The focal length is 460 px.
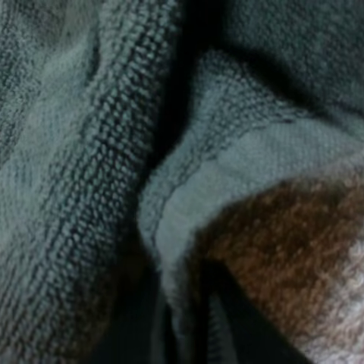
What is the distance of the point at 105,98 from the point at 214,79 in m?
0.029

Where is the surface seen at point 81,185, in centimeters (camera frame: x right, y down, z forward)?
(-2.5, 0.1, 11.4)

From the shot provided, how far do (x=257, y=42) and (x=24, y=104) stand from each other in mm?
83

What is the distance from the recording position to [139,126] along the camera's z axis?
0.385 feet

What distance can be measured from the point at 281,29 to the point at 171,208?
0.052 metres

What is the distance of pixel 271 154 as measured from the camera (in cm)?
11.7

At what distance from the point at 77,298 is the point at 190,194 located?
3.8cm

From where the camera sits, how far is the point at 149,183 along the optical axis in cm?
12.0

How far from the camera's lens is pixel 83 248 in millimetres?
112

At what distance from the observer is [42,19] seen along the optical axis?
0.145 m

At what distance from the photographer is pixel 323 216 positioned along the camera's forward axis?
0.126 meters

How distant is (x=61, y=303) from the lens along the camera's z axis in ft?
0.360

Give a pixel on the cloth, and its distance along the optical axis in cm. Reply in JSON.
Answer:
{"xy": [107, 168], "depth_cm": 11.4}

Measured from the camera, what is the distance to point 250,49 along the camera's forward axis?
121 mm

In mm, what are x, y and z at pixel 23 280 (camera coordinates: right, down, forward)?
(-38, 24, 111)
